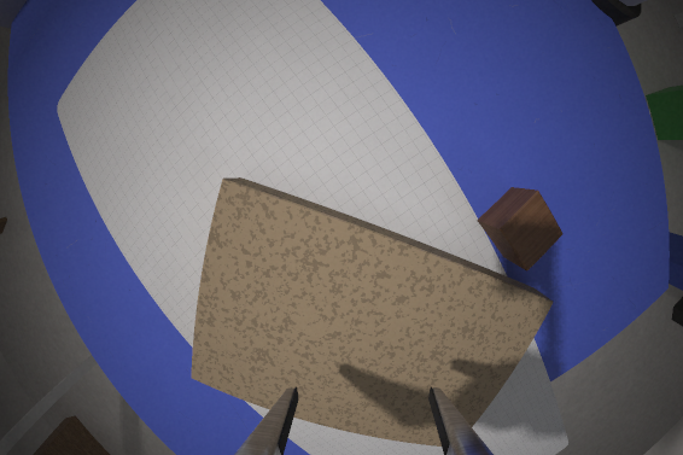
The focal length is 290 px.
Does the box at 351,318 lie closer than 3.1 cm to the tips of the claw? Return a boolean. false
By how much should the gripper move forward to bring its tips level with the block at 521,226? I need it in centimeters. 3.7 cm
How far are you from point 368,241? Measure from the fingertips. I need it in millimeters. 81 mm
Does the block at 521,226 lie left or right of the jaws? right
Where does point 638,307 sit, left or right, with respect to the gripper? right
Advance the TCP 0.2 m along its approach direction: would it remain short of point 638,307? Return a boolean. false
